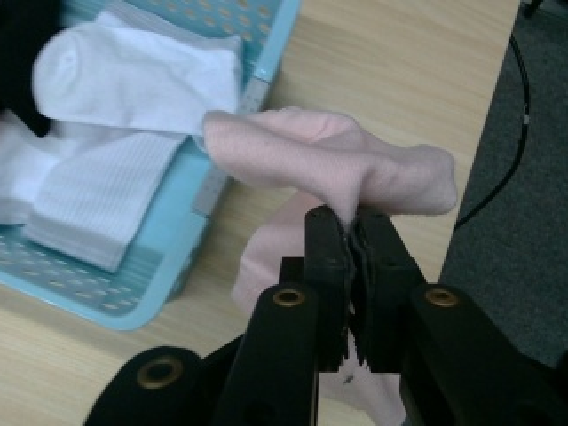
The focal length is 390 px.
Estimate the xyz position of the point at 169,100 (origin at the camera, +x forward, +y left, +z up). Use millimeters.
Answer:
(266, 77, 76)

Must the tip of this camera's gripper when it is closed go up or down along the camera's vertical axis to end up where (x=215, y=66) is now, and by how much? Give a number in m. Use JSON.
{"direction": "up", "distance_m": 0.110}

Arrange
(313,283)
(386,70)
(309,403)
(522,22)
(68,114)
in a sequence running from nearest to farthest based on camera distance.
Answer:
(309,403) < (313,283) < (68,114) < (386,70) < (522,22)

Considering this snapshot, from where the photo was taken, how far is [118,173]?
0.883 feet

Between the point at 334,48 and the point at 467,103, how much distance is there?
113 millimetres

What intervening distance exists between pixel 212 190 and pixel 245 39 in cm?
14.4

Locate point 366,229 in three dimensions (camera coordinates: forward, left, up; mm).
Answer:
(92, -20, -4)

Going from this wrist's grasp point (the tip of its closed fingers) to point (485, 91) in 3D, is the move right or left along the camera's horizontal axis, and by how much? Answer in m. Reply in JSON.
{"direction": "right", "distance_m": 0.143}

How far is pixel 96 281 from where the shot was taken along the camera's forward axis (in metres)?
0.239

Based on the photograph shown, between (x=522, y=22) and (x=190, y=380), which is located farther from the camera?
(x=522, y=22)

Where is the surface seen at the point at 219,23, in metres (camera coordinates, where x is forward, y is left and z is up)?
(0.280, 0.046, 0.136)

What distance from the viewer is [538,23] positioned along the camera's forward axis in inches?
38.72

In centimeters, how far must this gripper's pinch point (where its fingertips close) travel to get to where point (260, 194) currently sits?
17.5

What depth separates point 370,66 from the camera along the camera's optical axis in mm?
299

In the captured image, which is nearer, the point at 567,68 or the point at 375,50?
the point at 375,50

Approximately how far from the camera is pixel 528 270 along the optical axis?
0.879 m

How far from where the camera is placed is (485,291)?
875mm

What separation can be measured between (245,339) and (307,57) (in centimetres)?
27.9

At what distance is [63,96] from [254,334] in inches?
10.29

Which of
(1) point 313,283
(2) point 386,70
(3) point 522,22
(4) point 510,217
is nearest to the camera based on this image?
(1) point 313,283

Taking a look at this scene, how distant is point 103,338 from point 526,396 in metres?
0.273

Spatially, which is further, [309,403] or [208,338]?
[208,338]

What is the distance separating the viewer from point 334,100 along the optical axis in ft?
0.966

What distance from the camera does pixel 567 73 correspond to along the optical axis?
0.957 metres

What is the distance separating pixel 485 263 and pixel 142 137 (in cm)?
86.1

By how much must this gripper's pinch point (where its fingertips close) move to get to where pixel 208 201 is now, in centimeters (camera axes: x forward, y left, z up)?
(8.5, 5.4, 1.2)

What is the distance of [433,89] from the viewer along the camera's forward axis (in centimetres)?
29.4
